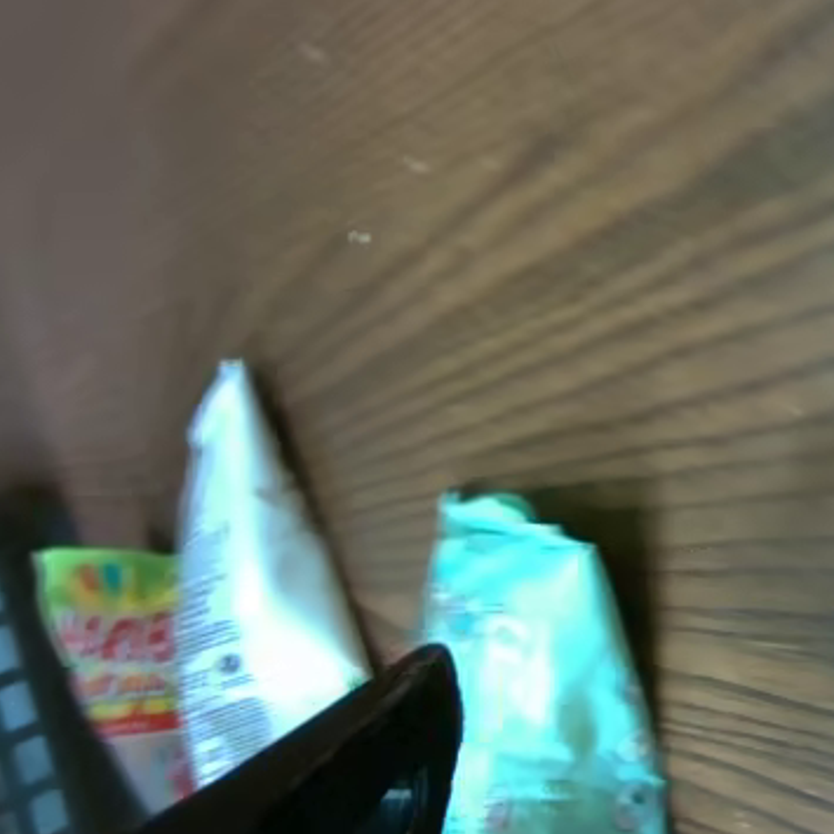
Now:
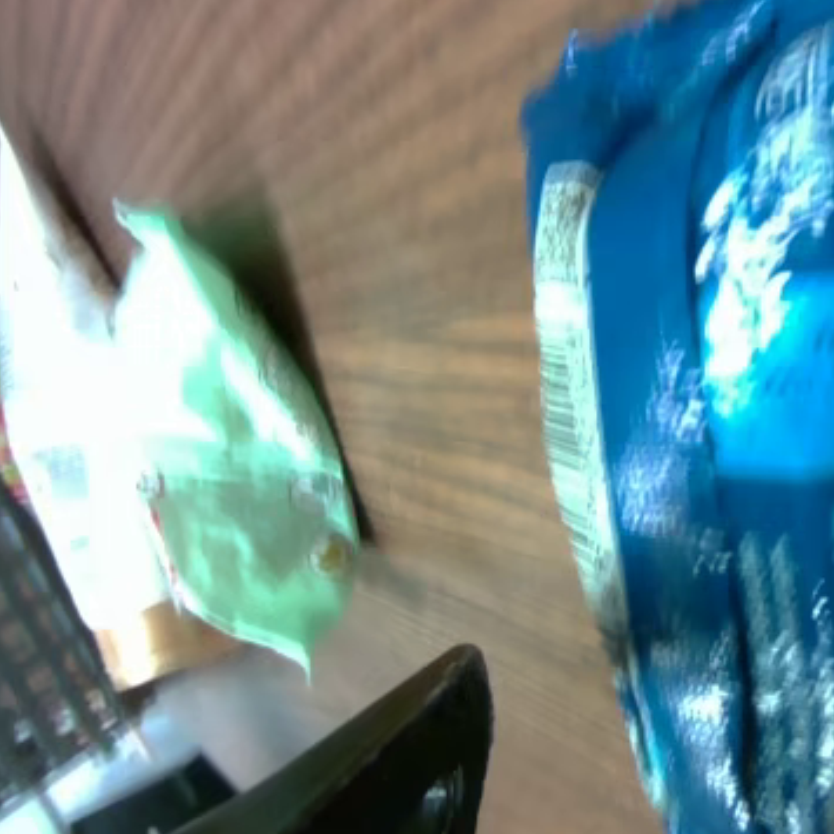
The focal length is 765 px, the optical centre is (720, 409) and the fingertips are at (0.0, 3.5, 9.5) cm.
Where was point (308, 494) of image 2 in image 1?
[627, 806]
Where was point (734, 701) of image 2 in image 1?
out of view
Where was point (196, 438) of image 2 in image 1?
[547, 757]
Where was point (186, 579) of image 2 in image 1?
out of view
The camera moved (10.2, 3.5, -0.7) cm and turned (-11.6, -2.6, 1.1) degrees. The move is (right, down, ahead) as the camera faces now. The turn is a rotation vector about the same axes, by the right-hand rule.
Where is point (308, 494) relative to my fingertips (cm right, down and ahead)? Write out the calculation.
Same point in image 1: (627, 806)
Lens distortion: small
Without the rotation = (627, 806) rotated by (11.6, 2.6, -1.1) degrees = (674, 626)
Disparity in x = 674 - 308 = 366 px
Pixels from centre = 674 - 720 = -46 px
Depth = (focal length * move right - pixels from centre * move ahead) / disparity = (765 * 10.2 - (-46) * (-0.7)) / 366 = (7803 - 32.2) / 366 = 7770.8 / 366 = 21.2 cm
Right of the camera = (x - centre x) * depth / focal length = (308 - 720) * 21.2 / 765 = -11.4 cm
Down from the camera = (y - centre y) * depth / focal length = (494 - 409) * 21.2 / 765 = 2.4 cm
From the fingertips = (right, down, depth) - fingertips = (-11.4, 2.4, 21.2) - (0.0, 3.5, 9.5) = (-11.4, -1.1, 11.7) cm
Between the fingers? no
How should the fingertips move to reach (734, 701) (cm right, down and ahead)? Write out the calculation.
Same point in image 1: out of view, so can't triangulate
Depth: about 7.9 cm
Right of the camera = (x - centre x) * depth / focal length = (734 - 720) * 7.9 / 765 = 0.1 cm
Down from the camera = (y - centre y) * depth / focal length = (701 - 409) * 7.9 / 765 = 3.0 cm
From the fingertips = (right, down, depth) - fingertips = (0.1, 3.0, 7.9) - (0.0, 3.5, 9.5) = (0.1, -0.5, -1.6) cm
Between the fingers? maybe
